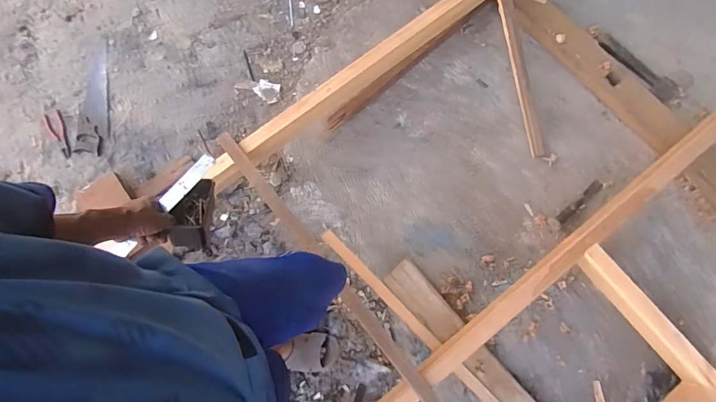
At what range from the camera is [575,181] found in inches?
56.93

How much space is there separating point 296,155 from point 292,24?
21.37 inches

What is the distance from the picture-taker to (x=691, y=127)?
1438mm

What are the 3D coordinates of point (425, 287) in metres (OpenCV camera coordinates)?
(0.219, 0.279, 1.331)

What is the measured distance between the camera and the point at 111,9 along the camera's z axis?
4.915 feet

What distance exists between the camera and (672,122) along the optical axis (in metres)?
1.450

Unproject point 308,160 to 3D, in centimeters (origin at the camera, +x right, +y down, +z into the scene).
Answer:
(-17.8, -14.6, 147.3)

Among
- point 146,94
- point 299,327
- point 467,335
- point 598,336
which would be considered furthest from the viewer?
point 146,94

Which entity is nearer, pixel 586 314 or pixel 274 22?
pixel 586 314

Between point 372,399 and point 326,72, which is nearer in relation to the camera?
point 372,399

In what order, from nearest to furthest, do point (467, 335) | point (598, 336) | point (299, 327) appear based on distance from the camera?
point (299, 327)
point (467, 335)
point (598, 336)

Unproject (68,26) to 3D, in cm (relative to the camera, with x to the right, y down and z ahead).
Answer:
(-103.3, -62.3, 146.9)

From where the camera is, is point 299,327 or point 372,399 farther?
point 372,399

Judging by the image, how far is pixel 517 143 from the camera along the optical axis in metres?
1.496

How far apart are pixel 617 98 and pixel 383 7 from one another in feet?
3.070

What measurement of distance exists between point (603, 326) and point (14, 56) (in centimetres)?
219.3

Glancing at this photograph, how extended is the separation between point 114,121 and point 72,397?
1433mm

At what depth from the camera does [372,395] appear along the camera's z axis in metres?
1.304

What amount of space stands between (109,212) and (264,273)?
258 millimetres

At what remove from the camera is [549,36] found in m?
1.523

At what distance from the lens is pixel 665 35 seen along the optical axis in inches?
61.42

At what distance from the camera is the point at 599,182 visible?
1.434 meters

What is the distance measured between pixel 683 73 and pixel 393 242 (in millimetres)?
1263
